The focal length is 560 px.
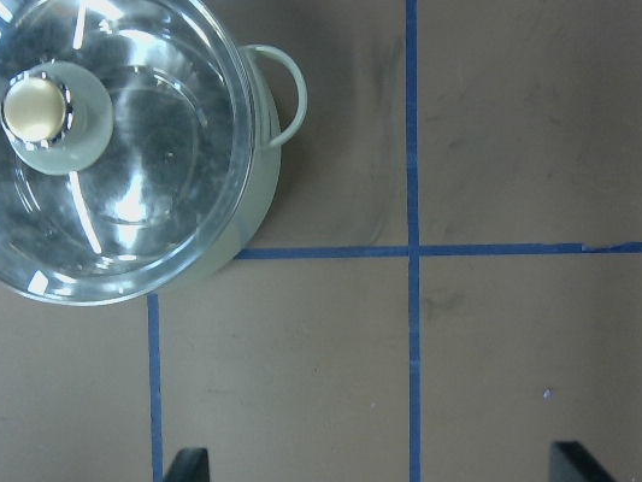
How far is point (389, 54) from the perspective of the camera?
0.50 metres

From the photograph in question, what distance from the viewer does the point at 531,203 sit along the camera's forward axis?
0.50 metres

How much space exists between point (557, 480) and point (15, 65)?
17.98 inches

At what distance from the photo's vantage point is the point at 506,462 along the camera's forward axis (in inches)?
20.01

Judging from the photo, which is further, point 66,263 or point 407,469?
point 407,469

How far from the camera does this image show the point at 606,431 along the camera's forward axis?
0.50 meters

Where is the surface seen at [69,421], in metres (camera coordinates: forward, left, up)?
(0.533, 0.239, -0.171)

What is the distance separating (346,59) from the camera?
0.50 m

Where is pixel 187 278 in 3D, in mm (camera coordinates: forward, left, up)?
(458, 109, -31)

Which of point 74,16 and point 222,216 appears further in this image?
point 74,16

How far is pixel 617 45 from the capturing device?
0.49 meters

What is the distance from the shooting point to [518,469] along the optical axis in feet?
1.67

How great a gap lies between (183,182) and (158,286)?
0.10 meters

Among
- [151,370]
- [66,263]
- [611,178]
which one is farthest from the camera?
[151,370]

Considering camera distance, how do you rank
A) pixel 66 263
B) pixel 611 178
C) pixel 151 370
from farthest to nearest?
pixel 151 370, pixel 611 178, pixel 66 263

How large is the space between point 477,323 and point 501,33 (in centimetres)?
26.2

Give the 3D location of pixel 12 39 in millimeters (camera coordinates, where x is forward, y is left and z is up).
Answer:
(417, 227, 149)

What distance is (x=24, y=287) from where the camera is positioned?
0.39m

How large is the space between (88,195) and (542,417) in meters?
0.44

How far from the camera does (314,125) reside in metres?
0.51

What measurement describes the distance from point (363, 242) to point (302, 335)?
0.10m

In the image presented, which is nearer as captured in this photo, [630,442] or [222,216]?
[222,216]

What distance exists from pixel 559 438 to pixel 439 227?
0.737 feet
